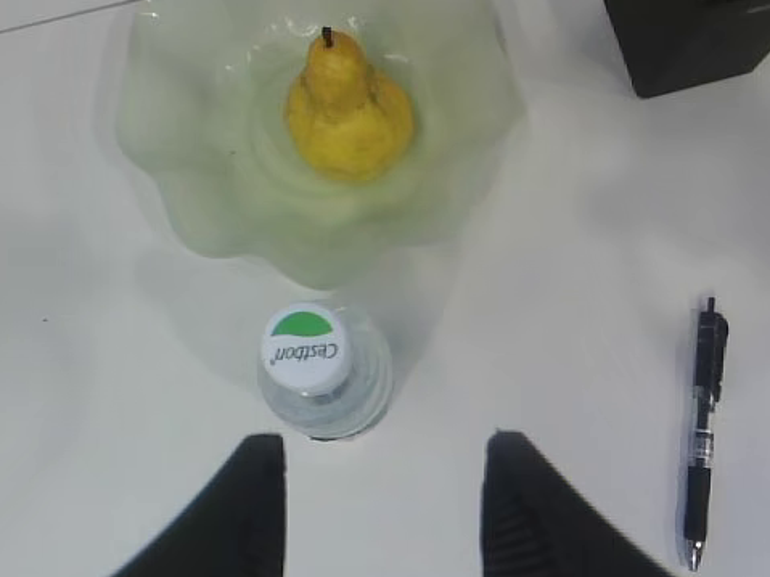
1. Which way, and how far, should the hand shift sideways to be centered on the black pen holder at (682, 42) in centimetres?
Right: 16 cm
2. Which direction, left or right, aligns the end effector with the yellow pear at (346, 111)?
Left
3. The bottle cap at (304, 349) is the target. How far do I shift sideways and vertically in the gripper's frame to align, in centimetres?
Left: 3 cm, down: 5 cm
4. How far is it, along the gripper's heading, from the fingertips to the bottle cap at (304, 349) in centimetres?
About 15 cm
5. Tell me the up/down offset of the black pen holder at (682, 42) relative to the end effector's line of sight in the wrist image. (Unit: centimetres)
Up: 4 cm
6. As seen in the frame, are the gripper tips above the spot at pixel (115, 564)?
Yes
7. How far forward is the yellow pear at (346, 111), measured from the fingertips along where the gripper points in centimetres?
About 32 cm
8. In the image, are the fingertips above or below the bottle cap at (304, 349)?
Below
